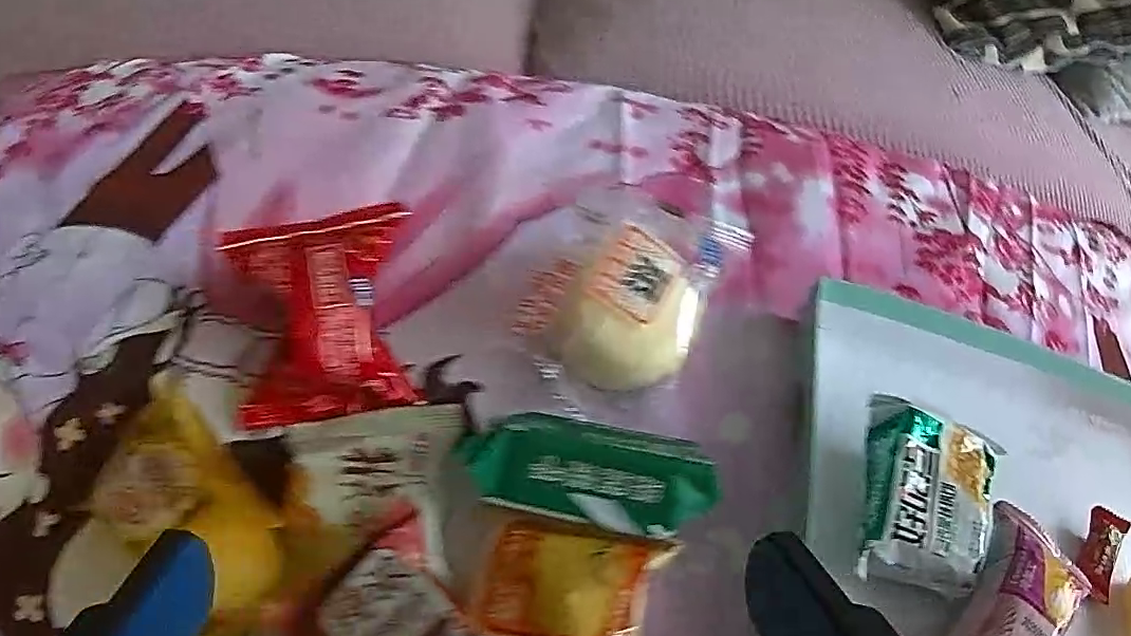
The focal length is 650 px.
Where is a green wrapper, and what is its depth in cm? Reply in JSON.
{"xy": [539, 464], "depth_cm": 19.4}
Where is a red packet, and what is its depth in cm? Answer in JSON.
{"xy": [333, 363], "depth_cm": 22.1}
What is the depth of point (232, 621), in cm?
17.8
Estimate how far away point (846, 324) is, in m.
0.254
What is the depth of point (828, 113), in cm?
36.5
